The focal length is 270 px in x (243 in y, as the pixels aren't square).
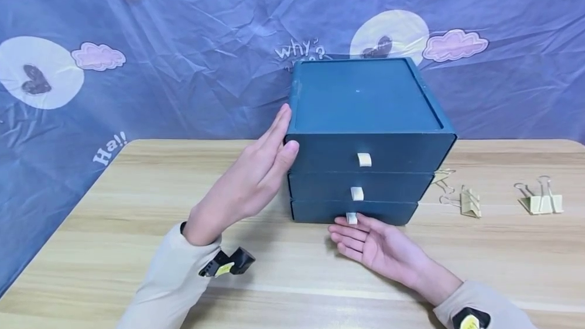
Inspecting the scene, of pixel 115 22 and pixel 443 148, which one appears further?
pixel 115 22

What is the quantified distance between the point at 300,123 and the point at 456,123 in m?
0.411

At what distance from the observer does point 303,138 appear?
12.31 inches

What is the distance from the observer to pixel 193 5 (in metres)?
0.408

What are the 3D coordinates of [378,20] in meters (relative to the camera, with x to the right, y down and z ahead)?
(0.135, -0.253, 0.424)

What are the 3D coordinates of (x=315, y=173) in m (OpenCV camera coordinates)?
(0.030, 0.013, 0.365)

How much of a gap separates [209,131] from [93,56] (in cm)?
25.8

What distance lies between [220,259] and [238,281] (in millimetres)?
136

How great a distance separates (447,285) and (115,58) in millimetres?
646

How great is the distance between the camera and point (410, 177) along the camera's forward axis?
0.357m

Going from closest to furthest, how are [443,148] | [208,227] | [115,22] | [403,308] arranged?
1. [208,227]
2. [443,148]
3. [403,308]
4. [115,22]

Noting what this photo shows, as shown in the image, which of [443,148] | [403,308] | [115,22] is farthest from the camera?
[115,22]

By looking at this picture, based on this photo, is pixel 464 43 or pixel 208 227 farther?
pixel 464 43

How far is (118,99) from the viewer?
545 millimetres

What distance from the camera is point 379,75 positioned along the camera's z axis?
15.40 inches

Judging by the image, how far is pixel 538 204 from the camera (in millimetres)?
451

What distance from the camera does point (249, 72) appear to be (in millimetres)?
501

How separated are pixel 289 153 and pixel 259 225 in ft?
0.766

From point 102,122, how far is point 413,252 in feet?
2.105

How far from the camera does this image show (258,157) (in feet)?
0.927

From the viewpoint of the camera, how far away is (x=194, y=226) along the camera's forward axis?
276 mm

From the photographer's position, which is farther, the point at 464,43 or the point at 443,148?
the point at 464,43

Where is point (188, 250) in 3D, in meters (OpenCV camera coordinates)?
(-0.102, 0.094, 0.267)
